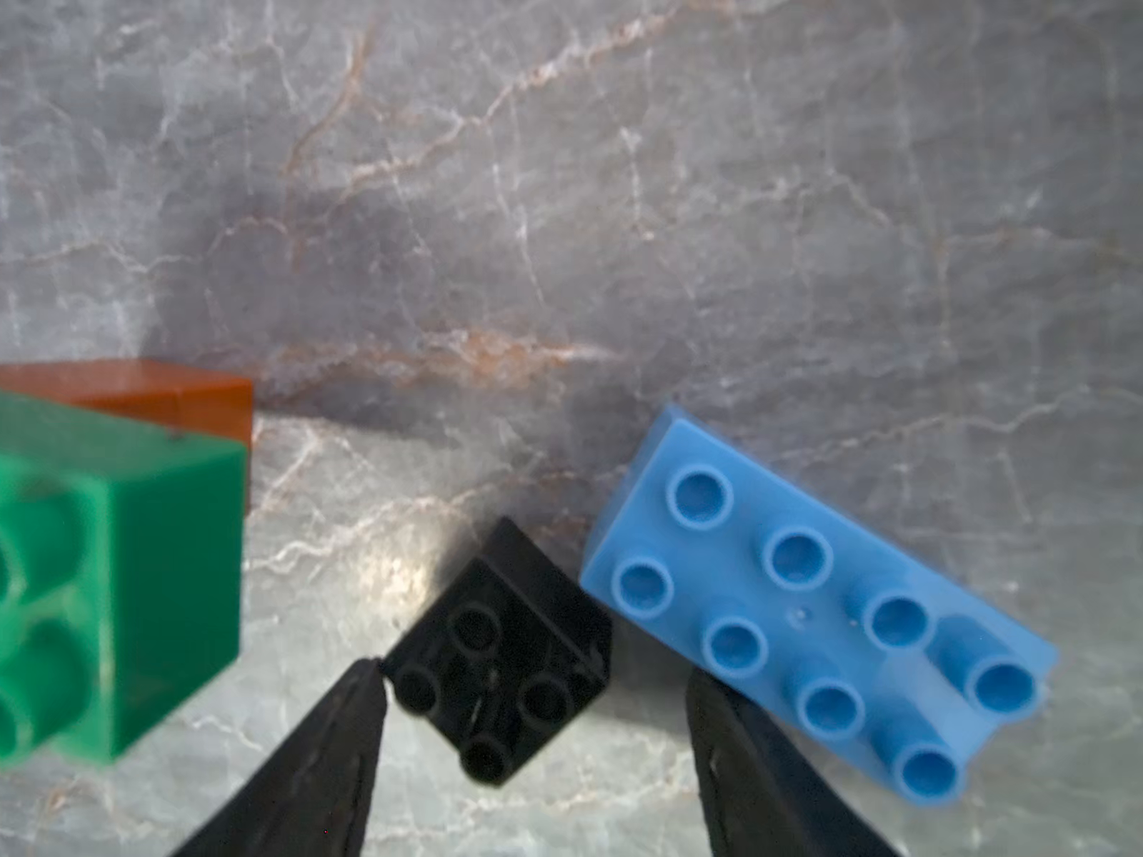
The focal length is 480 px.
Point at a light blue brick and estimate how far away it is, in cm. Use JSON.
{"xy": [749, 575], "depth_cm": 7.4}
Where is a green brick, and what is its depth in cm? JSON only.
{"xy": [44, 528], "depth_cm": 4.7}
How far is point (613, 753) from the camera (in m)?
0.105
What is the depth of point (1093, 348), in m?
0.079
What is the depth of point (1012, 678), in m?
0.070
